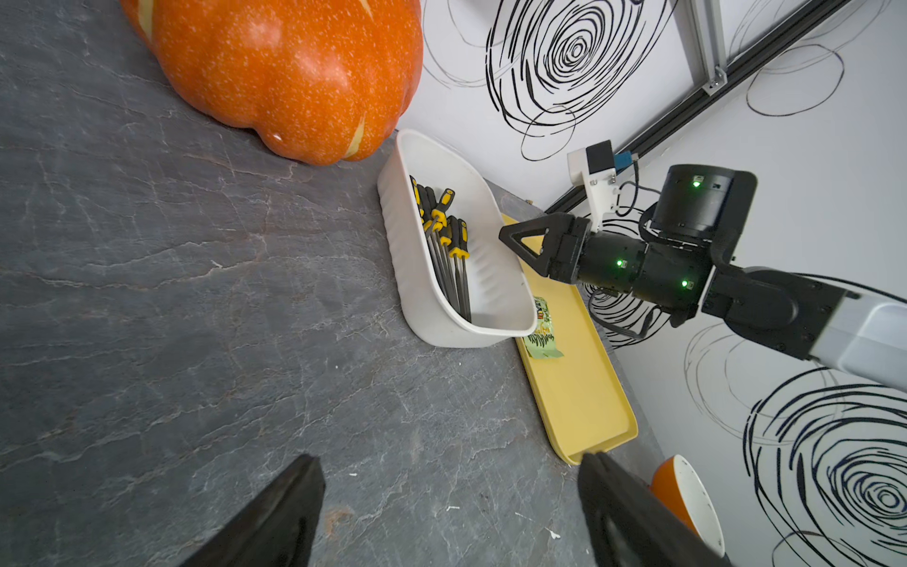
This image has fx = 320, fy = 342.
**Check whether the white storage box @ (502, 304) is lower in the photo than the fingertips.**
no

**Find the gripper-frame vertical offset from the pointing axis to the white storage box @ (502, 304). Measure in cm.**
down by 10.9cm

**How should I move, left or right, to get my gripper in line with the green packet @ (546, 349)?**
right

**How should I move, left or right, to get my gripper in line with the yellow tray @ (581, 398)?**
right

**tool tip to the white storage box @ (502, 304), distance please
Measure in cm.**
30.9cm

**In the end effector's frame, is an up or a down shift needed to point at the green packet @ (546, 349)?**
down

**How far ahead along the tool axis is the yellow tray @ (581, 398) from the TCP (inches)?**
11.4in

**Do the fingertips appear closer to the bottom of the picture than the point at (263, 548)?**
no

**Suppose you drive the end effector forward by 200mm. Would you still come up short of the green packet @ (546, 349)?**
yes

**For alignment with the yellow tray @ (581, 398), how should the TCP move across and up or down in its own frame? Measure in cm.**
right by 19.6cm / down by 26.5cm

